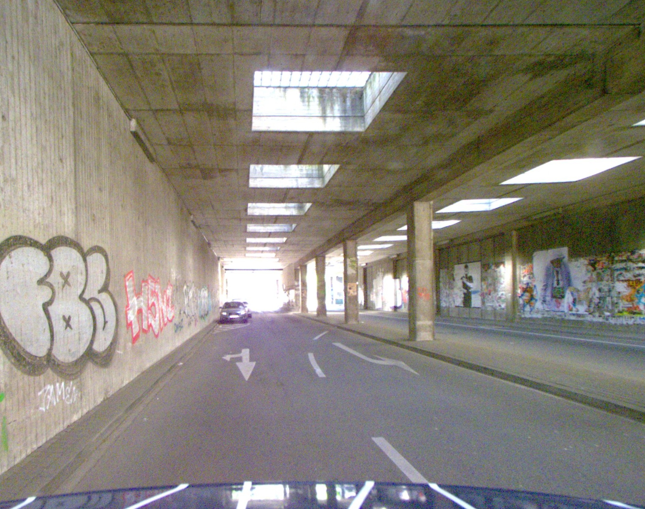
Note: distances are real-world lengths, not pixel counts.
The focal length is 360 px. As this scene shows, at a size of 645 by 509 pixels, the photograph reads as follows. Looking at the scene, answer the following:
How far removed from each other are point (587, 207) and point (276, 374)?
1463cm

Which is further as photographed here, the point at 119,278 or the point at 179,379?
the point at 179,379

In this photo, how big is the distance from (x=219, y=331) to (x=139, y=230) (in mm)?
11507

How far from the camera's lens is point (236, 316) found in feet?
69.5

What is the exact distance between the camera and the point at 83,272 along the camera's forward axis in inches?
167

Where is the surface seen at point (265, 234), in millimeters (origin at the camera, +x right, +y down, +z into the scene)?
(-3123, -1045, 18638)

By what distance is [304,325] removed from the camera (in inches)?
787

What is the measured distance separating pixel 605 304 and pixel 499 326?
4148 mm

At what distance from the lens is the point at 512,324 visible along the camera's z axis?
1930 centimetres

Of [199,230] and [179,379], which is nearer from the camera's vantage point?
[179,379]

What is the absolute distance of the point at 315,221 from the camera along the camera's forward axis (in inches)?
635

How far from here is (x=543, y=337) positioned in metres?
14.9

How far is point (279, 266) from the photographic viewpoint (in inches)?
1648

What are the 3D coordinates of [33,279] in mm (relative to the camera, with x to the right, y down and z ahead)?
(-2901, 219, 3096)

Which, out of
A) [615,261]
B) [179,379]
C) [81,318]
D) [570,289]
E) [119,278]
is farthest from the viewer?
[570,289]

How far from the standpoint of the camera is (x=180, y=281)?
11285 mm

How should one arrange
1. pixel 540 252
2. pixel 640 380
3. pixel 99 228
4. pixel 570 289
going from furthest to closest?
pixel 540 252, pixel 570 289, pixel 640 380, pixel 99 228

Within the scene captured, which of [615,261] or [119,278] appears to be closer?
[119,278]

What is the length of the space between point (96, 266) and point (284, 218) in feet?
35.1

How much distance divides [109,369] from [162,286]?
4.02 meters

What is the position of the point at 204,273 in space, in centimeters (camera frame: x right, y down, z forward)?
(-635, 96, 1813)

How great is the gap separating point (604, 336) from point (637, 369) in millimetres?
6715

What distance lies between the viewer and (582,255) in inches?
661
